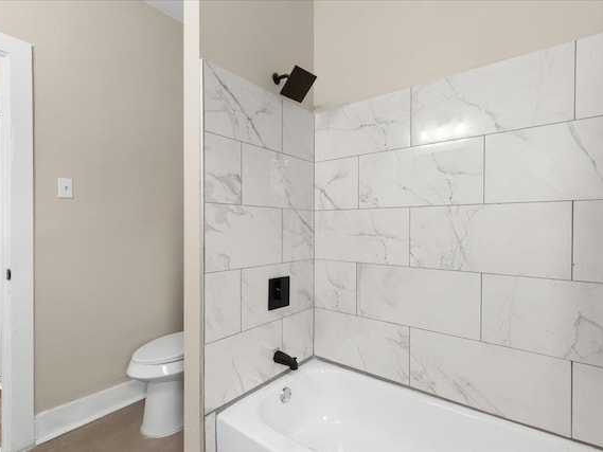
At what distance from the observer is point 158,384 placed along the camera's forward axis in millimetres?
1783

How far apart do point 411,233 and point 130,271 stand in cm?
176

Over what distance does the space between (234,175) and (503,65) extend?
110 centimetres

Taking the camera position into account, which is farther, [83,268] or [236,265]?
[83,268]

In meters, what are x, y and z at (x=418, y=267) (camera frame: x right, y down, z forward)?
(0.50, 0.18, 1.42)

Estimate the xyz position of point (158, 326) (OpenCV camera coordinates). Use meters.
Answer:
(-1.02, 0.71, 2.29)

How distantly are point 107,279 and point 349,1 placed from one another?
209 centimetres

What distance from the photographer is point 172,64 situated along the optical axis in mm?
2368

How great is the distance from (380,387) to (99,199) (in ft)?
6.21

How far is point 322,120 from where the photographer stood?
5.65ft

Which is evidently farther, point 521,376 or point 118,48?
point 118,48

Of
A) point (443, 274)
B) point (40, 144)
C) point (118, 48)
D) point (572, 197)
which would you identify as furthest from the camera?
point (118, 48)

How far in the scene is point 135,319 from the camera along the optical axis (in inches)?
84.5

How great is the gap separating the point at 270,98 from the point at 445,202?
883 mm

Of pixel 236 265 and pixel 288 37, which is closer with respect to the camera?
pixel 236 265

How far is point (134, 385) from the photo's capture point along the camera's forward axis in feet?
6.91

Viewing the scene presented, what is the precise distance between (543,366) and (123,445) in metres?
1.97

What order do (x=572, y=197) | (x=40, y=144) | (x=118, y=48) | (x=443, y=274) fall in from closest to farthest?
(x=572, y=197) < (x=443, y=274) < (x=40, y=144) < (x=118, y=48)

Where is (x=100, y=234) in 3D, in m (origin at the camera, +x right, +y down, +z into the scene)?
(-1.23, 0.05, 1.96)

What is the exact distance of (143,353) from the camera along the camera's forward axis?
1843 mm

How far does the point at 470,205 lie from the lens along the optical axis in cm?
130

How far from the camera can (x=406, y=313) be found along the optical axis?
1.46 metres

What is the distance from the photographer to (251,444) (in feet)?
3.65
